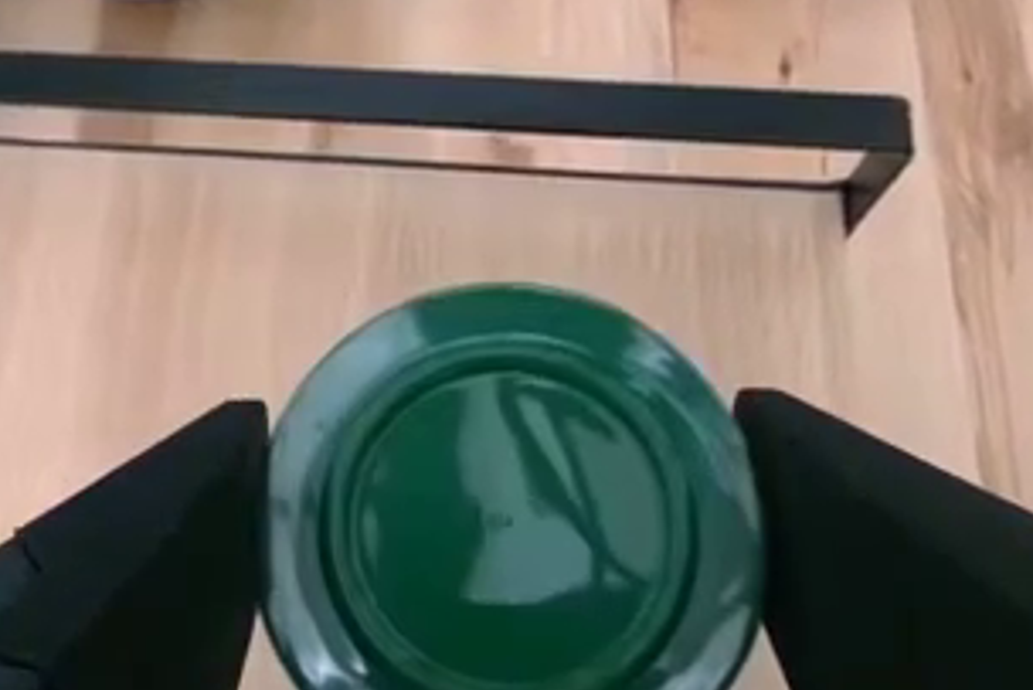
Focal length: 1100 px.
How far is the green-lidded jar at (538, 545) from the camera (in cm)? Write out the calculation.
Physical span: about 4.1 cm
Edges: (266, 545), (759, 545)
Span in pixels = 759 - 266 = 493 px
Distance from the camera = focal length * physical span / span in pixels = 1100 * 4.1 / 493 = 9.1 cm
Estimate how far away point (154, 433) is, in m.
0.21
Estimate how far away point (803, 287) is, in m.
0.21
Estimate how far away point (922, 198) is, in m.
0.38
